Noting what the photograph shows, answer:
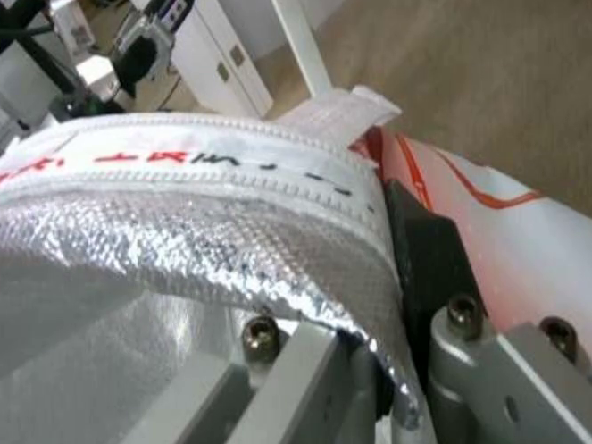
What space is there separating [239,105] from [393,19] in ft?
1.640

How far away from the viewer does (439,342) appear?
0.086 meters

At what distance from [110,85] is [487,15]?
927 mm

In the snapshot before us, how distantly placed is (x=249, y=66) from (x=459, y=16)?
2.011 ft

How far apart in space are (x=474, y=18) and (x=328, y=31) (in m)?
0.516

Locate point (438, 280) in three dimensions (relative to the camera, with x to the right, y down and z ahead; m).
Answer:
(0.034, 0.011, 0.100)

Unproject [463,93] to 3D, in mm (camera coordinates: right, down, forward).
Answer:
(385, -221, 944)

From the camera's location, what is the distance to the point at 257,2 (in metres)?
1.408

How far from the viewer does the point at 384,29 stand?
123.7 centimetres

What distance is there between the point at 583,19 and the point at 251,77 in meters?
0.883

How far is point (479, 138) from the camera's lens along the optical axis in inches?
33.83

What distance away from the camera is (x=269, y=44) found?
1.491 m

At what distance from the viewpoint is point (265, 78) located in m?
1.475

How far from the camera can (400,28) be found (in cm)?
119.4

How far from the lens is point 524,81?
85.8 cm

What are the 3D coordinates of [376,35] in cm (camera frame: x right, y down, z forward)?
(24.0, -41.7, 124.8)

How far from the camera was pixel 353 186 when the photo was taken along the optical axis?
0.115 metres

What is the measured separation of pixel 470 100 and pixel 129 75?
74.1 centimetres
